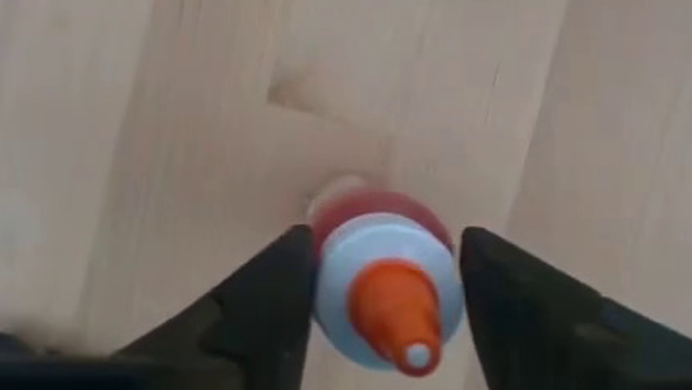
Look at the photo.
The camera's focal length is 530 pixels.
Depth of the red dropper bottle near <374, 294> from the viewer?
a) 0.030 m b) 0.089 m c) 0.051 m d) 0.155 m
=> b)
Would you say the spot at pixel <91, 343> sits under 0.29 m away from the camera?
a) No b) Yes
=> b)
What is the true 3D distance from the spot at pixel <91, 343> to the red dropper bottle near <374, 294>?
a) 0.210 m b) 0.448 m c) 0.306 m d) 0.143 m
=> d)
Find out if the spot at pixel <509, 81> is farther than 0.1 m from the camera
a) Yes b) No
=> a)
